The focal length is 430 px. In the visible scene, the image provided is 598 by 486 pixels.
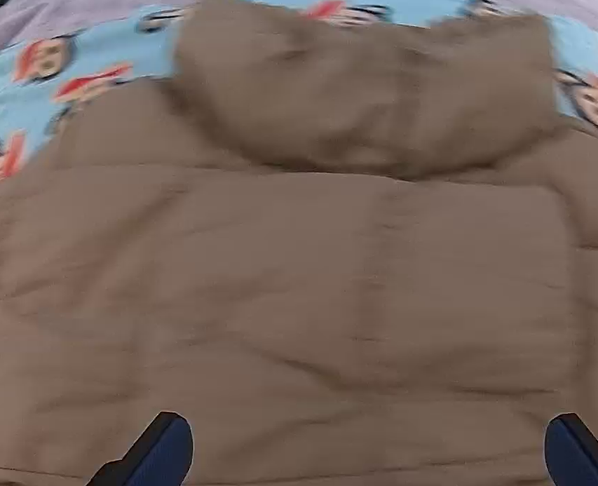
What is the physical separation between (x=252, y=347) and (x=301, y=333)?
0.02 meters

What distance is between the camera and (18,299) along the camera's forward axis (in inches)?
7.12

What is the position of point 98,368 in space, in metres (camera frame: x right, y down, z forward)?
(-0.086, 0.049, 0.163)

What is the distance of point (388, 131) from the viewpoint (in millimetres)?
210

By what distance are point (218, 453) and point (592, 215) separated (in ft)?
0.70

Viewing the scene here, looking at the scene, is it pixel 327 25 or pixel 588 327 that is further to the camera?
pixel 327 25

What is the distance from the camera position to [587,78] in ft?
0.95

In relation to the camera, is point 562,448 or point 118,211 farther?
point 118,211

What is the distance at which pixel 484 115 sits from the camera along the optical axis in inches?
8.04

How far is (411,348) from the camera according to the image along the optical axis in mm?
164

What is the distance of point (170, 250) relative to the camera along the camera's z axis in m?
0.19

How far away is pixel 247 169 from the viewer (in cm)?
22.0

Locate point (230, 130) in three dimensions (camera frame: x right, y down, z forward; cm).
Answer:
(-3.6, -5.8, 21.8)

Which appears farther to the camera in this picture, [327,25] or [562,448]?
[327,25]

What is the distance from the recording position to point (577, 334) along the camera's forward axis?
159 millimetres

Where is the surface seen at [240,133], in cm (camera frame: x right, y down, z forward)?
(-3.1, -5.6, 21.6)

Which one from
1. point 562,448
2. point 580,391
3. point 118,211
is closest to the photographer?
point 562,448

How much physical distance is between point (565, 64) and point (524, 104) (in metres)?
0.16

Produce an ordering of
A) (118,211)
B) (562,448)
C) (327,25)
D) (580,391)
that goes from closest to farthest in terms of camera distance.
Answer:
(562,448) → (580,391) → (118,211) → (327,25)

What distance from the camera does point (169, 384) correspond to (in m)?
0.16

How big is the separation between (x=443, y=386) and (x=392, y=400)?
2.1 centimetres

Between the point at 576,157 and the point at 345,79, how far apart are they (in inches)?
5.28

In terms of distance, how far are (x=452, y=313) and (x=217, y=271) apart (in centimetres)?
9.9
